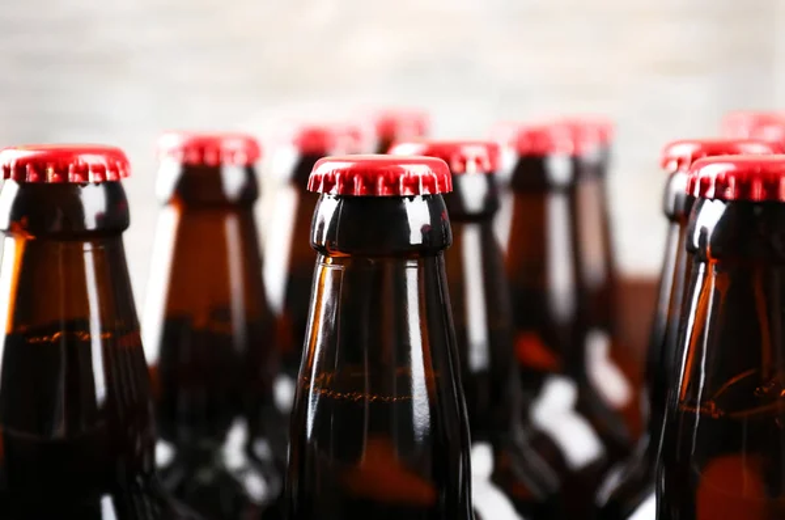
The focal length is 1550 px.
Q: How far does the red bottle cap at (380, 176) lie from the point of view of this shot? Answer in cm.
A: The estimated depth of the red bottle cap at (380, 176) from the camera is 34.7 cm.
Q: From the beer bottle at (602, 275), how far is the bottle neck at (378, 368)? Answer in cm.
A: The estimated distance from the bottle neck at (378, 368) to the beer bottle at (602, 275) is 16.2 cm.
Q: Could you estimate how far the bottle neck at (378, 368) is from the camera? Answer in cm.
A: The range from the camera to the bottle neck at (378, 368) is 35.3 cm.
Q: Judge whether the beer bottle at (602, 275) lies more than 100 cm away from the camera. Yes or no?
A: No.
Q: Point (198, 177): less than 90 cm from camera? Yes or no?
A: Yes.
